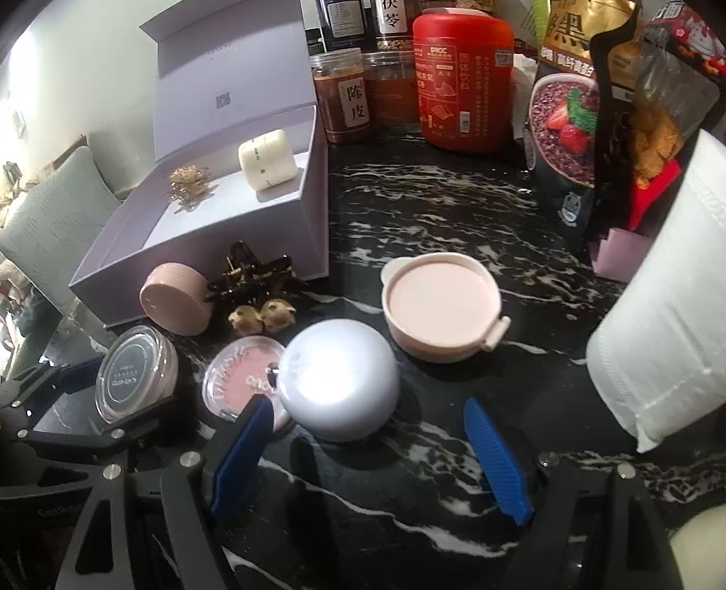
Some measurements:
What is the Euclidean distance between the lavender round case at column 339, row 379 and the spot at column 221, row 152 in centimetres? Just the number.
33.8

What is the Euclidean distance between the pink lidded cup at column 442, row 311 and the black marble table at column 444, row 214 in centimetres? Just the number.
10.5

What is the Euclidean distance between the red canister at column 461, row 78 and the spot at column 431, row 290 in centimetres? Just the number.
21.5

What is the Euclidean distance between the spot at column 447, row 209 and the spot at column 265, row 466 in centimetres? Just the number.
20.9

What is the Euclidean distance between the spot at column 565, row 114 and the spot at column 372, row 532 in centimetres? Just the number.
25.2

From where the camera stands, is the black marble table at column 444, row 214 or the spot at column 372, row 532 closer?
spot at column 372, row 532

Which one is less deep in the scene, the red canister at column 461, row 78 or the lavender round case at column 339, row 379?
lavender round case

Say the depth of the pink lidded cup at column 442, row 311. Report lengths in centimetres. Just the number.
13.8

